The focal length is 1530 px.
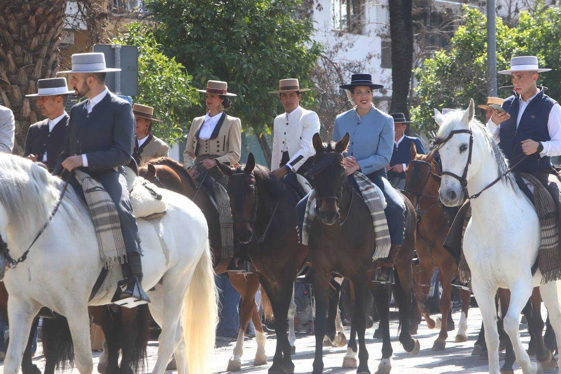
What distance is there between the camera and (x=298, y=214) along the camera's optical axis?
56.9 feet

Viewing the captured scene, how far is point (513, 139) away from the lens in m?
16.2

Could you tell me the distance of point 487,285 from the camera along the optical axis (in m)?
14.4

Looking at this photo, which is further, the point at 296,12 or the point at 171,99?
the point at 296,12

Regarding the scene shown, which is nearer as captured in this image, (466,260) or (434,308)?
(466,260)

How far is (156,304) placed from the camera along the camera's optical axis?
14.4 metres

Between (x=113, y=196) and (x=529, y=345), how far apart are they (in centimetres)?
686

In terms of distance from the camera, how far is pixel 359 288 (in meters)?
16.3

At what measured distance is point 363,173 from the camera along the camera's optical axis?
17266 millimetres

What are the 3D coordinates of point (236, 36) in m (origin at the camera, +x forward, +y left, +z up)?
(31.03, 0.89, 3.05)

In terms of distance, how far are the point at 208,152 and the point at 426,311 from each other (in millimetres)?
4699

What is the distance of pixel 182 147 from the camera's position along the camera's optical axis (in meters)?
51.2

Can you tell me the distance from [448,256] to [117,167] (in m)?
9.85

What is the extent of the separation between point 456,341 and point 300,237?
497 centimetres

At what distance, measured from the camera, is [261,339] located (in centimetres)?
1870

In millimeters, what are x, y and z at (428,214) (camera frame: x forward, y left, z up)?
(22531, -2173, -406)

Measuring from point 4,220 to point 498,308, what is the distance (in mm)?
9902

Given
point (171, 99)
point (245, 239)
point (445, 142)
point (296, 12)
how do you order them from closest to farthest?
point (445, 142) < point (245, 239) < point (171, 99) < point (296, 12)

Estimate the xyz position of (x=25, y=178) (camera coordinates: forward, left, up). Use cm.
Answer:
(1118, 187, 6)

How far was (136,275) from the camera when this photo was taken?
12234mm

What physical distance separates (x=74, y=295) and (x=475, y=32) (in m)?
35.7

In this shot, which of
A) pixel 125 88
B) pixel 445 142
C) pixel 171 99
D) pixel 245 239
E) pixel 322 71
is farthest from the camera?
pixel 322 71

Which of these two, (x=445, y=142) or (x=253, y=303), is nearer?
(x=445, y=142)
